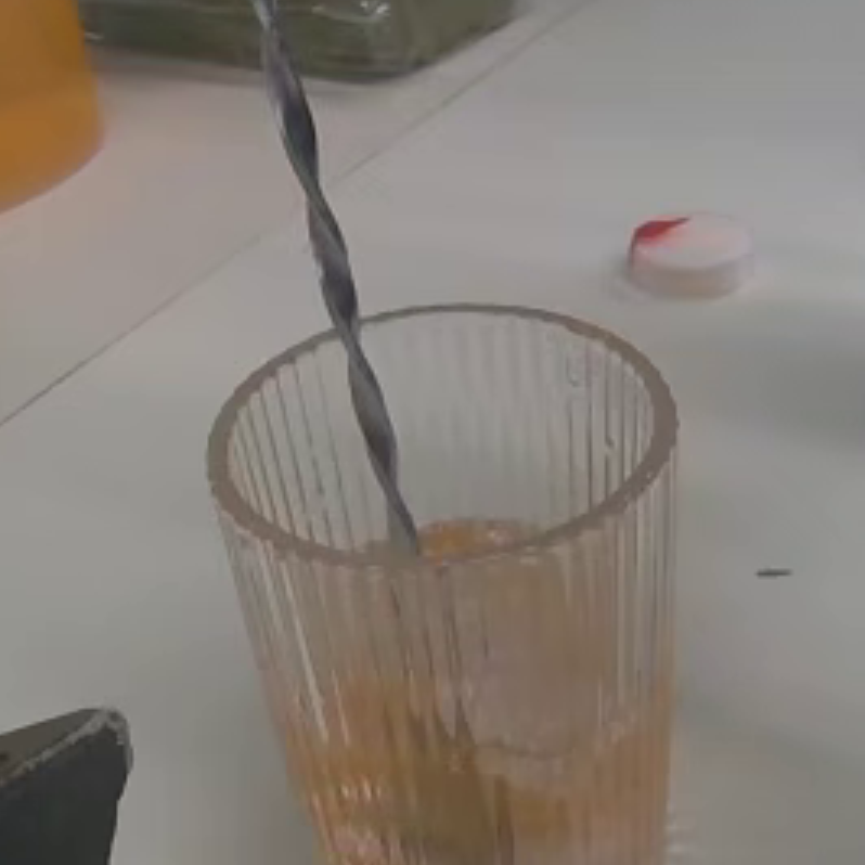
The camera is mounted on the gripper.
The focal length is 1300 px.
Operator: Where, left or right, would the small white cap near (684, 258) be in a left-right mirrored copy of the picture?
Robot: left
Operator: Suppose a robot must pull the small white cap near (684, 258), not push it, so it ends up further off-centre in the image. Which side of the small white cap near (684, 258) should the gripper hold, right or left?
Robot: right
